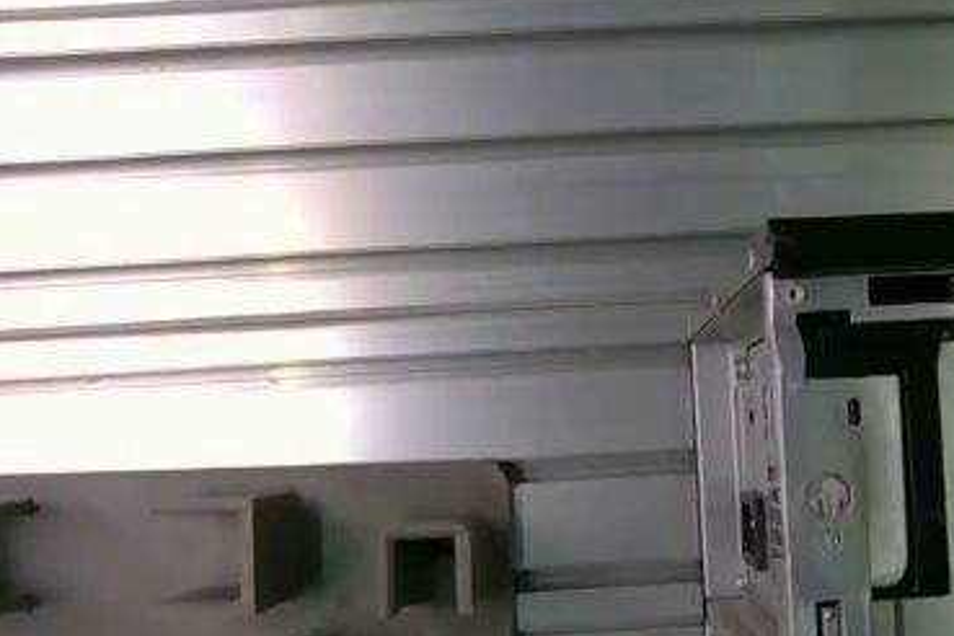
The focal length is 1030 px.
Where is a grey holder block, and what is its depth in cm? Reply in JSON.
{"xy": [272, 539], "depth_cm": 34.2}
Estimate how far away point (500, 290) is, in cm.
37.6
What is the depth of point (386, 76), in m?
0.379
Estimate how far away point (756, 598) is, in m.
0.330
